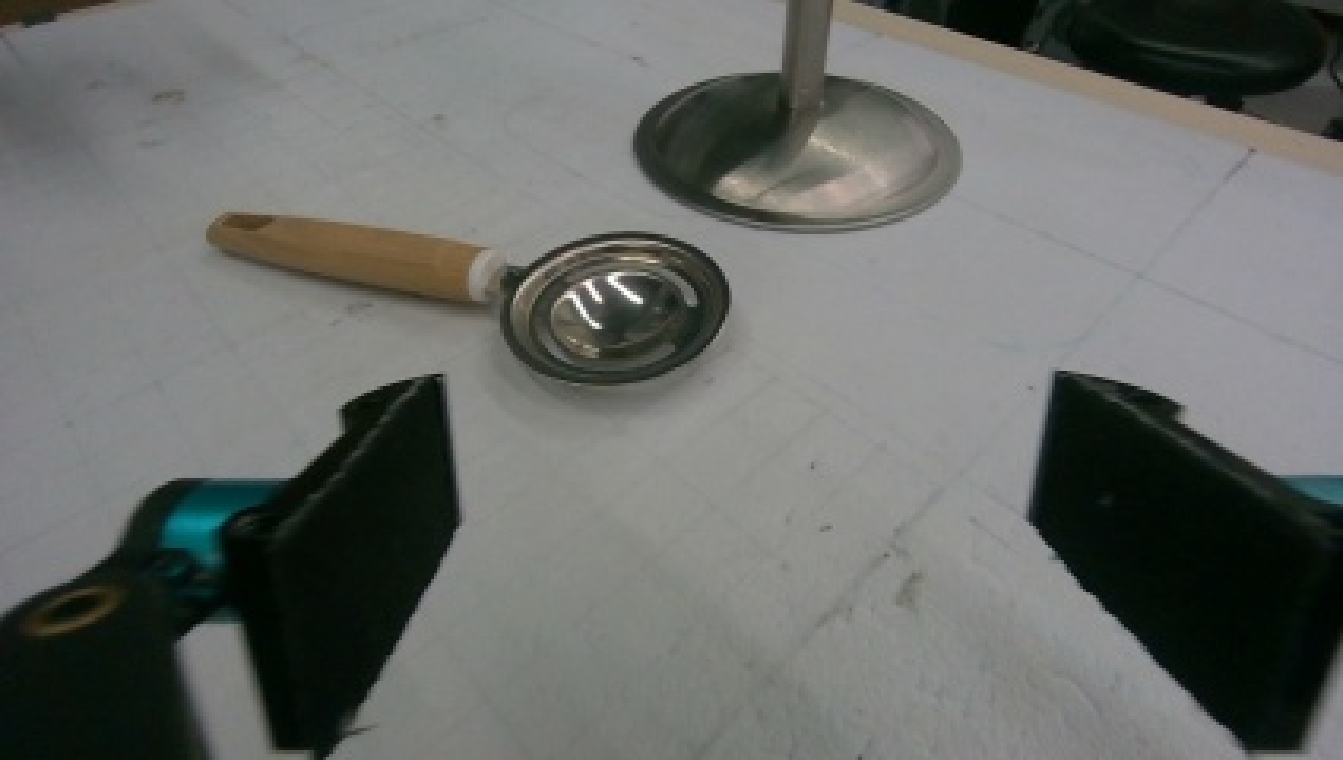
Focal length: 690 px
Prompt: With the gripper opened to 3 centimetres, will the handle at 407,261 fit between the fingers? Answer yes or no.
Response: yes

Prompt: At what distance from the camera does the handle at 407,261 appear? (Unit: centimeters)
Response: roughly 22.9 centimetres

